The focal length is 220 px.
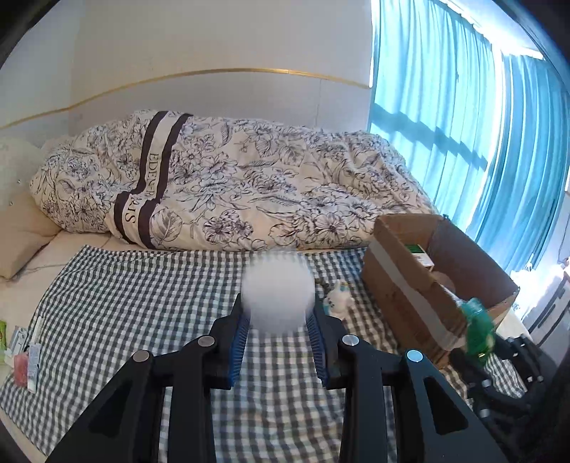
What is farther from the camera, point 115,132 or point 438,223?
point 115,132

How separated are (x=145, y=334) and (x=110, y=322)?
0.09 metres

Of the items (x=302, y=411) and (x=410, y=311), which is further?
(x=410, y=311)

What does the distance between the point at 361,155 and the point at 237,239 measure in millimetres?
523

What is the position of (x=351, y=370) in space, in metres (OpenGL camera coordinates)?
(0.026, -0.044, -0.064)

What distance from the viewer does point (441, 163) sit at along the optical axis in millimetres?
1313

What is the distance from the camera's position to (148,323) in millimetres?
329

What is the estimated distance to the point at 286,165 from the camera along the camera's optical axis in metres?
0.69

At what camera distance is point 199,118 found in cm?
76.0

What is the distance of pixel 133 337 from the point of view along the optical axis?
0.973 feet

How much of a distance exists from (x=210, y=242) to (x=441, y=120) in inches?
71.85

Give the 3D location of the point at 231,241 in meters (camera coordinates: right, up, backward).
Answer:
(-0.103, 0.006, -0.498)

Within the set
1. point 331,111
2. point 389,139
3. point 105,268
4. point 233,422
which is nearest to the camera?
point 233,422

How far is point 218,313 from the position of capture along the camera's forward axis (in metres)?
0.37

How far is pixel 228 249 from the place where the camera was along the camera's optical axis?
1.653 ft

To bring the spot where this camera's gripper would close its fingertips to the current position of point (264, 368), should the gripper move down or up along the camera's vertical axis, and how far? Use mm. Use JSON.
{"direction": "down", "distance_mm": 148}

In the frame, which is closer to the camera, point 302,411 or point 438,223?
point 302,411

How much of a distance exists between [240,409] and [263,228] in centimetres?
38.5

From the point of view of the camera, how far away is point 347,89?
1002mm

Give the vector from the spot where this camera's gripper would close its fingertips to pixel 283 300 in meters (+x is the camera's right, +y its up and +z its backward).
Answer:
(0.004, 0.006, 0.021)

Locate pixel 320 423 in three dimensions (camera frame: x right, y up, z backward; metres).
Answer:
(0.057, -0.232, -0.210)

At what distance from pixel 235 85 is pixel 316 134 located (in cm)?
62.2

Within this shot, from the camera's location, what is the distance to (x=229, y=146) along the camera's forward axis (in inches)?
28.35

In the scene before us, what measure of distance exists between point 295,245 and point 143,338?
390mm

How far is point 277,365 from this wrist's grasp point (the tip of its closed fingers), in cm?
21.8

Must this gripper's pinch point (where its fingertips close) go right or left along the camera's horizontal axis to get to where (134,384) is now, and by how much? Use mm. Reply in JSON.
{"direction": "left", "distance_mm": 45}

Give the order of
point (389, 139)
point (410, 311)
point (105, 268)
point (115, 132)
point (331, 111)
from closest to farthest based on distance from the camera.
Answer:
point (410, 311) → point (105, 268) → point (115, 132) → point (331, 111) → point (389, 139)
